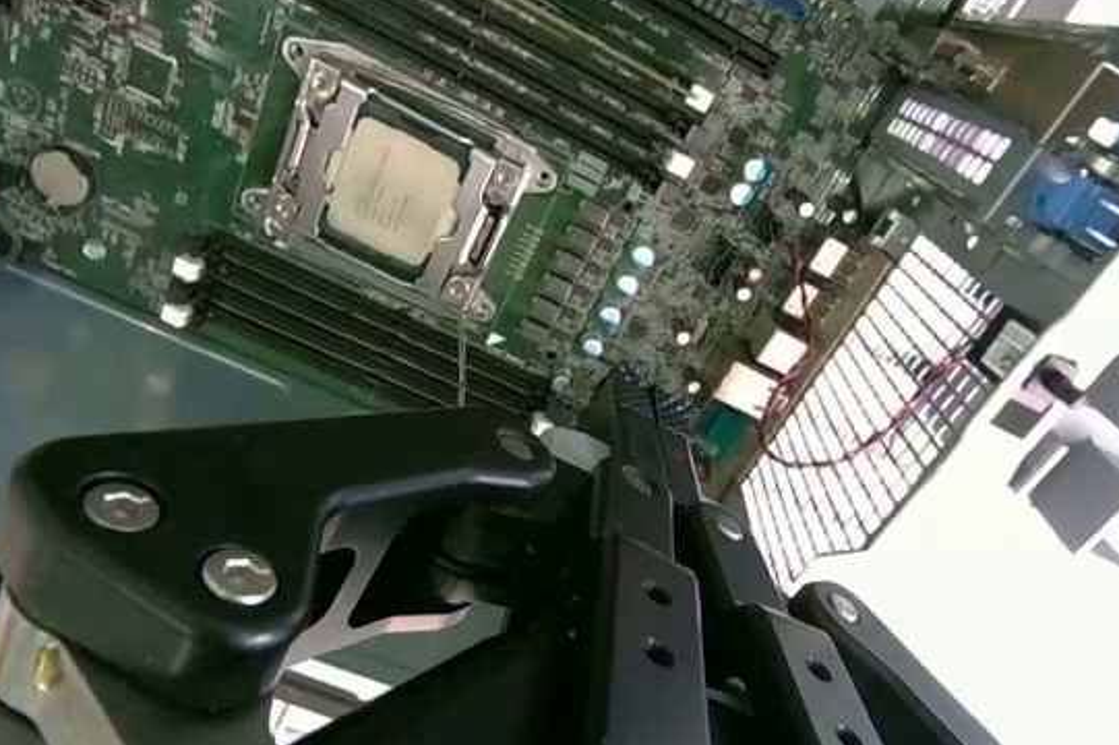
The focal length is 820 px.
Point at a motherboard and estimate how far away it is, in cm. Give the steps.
Location: (414, 195)
Opposite edges: (1, 200), (851, 200)
Apparent size = 851 − 1 = 850 px
Physical size ≈ 31.9 cm
Distance from the camera = focal length × physical size / apparent size = 820 × 31.9 / 850 = 30.8 cm
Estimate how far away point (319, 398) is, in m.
0.34
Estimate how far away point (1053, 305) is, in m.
0.18
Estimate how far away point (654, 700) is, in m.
0.07
